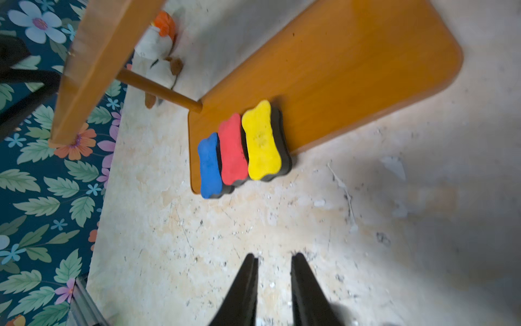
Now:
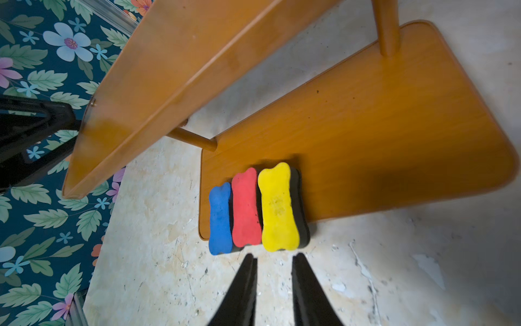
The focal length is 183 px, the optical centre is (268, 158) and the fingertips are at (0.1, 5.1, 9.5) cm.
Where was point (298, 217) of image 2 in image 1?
[280, 145]
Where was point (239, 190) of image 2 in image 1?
[225, 135]
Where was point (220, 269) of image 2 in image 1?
[214, 217]
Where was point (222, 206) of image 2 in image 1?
[210, 154]
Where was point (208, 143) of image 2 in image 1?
[194, 104]
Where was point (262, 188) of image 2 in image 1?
[246, 128]
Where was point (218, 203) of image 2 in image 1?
[206, 153]
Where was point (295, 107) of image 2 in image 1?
[273, 54]
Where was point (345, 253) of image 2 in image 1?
[323, 173]
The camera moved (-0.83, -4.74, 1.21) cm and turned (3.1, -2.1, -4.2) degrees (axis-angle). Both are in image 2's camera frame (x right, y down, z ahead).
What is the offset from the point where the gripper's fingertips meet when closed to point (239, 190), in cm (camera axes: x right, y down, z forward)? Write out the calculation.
Same point in image 1: (225, 135)
Lens distortion: small, but non-square pixels can throw off triangulation
Depth ~ 19.4 cm
Right of the camera ~ -3.1 cm
Down from the camera ~ 3.1 cm
Offset = (right, down, depth) - fingertips = (-3.1, 3.1, 19.4) - (0.1, 5.1, 9.5) = (-3.2, -2.0, 9.9) cm
Between the fingers? no
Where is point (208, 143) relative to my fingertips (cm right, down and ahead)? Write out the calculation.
Same point in image 1: (194, 104)
Lens distortion: small, but non-square pixels can throw off triangulation
Depth ~ 26.2 cm
Right of the camera = (x - centre x) * depth / focal length = (208 - 268) * 26.2 / 183 = -8.6 cm
Down from the camera = (y - centre y) * depth / focal length = (143 - 158) * 26.2 / 183 = -2.1 cm
Offset = (right, down, depth) - fingertips = (-8.6, -2.1, 26.2) - (0.1, 5.1, 9.5) = (-8.7, -7.2, 16.7) cm
Between the fingers? no
